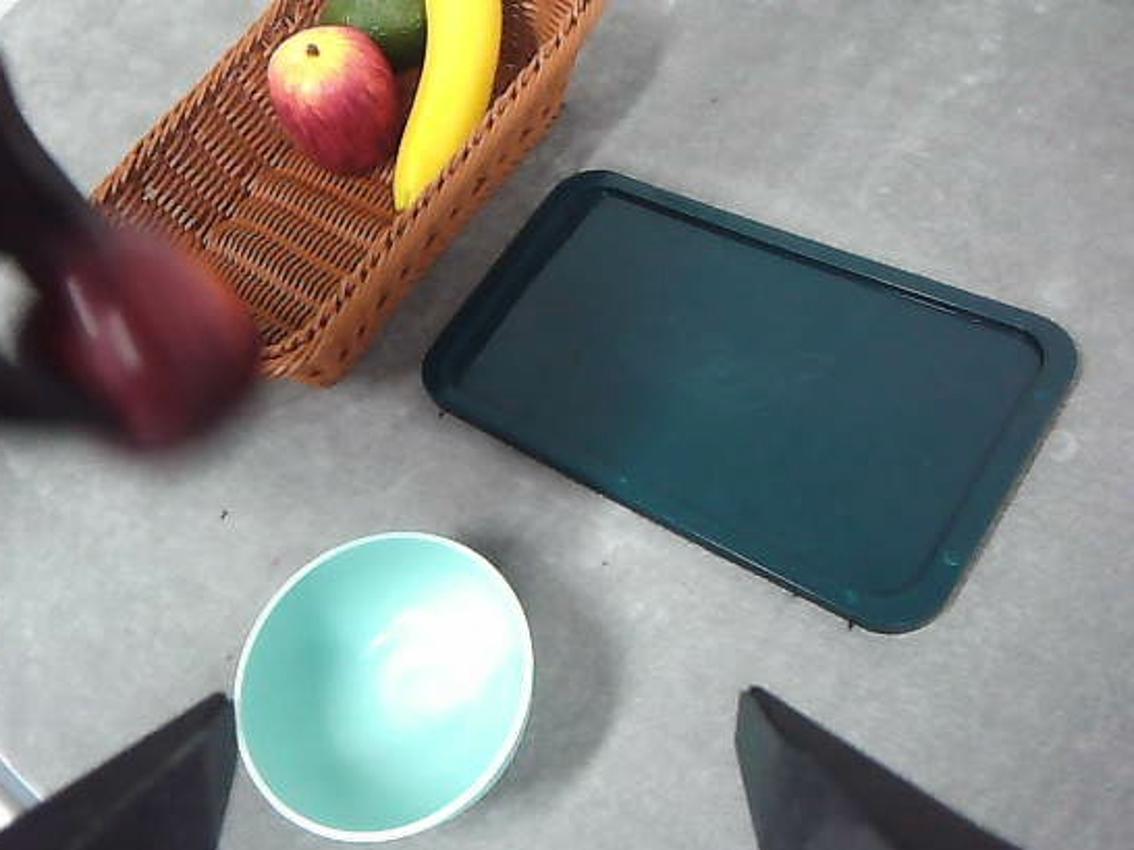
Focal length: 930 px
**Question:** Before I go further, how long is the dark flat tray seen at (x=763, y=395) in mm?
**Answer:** 269 mm

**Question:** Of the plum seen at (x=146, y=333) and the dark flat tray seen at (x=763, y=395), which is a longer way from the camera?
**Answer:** The dark flat tray

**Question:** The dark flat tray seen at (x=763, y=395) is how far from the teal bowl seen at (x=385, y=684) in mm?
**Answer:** 216 mm

